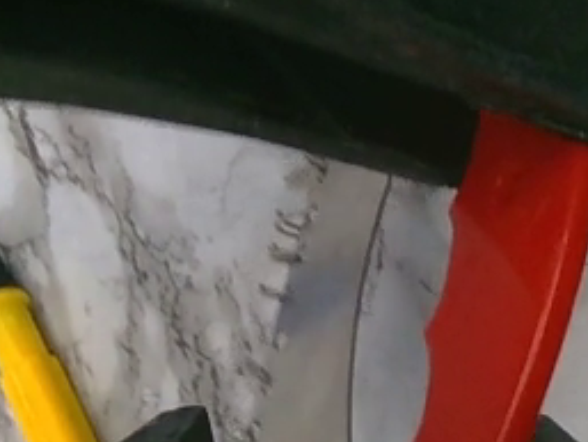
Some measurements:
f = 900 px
- camera depth of the yellow-handled screwdriver at pixel (35, 379) (cm): 29.3
- the point at (483, 122) depth estimate (cm): 15.0
- 3D distance between the point at (586, 69) and the yellow-handled screwdriver at pixel (35, 379) (cm): 22.1
